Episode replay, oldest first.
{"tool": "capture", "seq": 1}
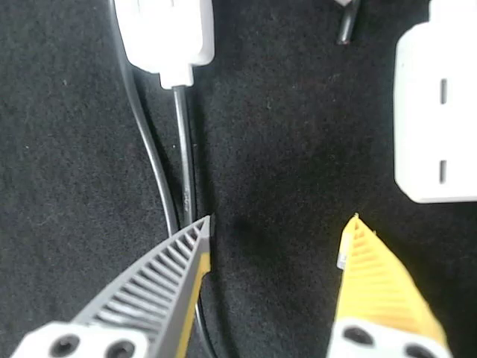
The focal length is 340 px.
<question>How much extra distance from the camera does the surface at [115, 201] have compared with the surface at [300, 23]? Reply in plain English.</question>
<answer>Just about 0.024 m.</answer>
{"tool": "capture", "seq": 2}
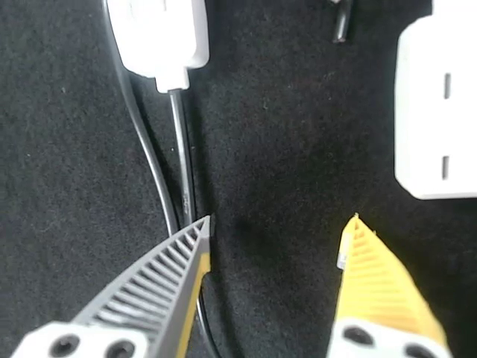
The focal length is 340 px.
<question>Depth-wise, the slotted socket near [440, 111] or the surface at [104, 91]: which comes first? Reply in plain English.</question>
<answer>That's the slotted socket near [440, 111].</answer>
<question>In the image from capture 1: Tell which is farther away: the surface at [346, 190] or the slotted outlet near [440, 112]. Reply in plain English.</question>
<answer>The surface at [346, 190].</answer>
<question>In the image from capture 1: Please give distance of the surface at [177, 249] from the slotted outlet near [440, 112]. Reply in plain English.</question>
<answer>Roughly 0.088 m in a straight line.</answer>
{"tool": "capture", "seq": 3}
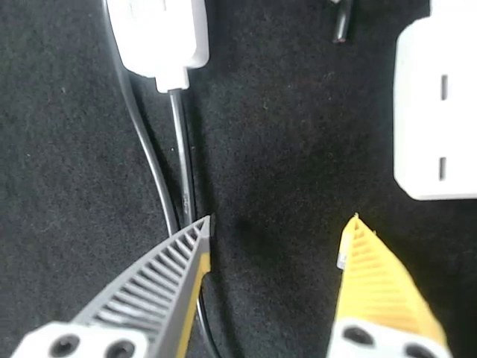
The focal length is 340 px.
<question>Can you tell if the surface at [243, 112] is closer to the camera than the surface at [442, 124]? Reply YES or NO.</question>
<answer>NO.</answer>
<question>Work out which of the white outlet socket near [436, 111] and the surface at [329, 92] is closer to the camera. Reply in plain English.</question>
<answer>The white outlet socket near [436, 111] sits closer.</answer>
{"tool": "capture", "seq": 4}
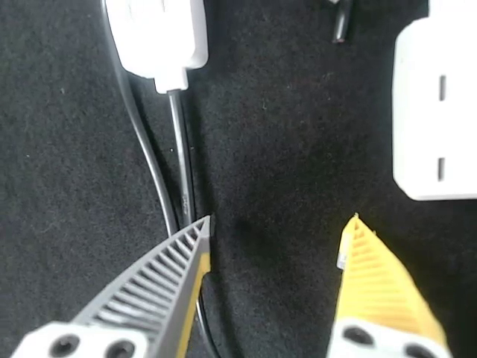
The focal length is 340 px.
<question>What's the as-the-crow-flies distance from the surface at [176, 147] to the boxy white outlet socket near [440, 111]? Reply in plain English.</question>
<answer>Approximately 0.089 m.</answer>
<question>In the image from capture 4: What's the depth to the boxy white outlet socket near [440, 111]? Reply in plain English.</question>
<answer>It's about 0.095 m away.</answer>
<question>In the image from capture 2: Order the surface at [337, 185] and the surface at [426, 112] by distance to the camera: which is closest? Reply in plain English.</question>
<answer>Should be the surface at [426, 112].</answer>
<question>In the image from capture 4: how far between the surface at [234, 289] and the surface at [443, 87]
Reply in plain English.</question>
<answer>Around 0.097 m.</answer>
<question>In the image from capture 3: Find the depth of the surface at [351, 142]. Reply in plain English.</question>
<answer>0.115 m.</answer>
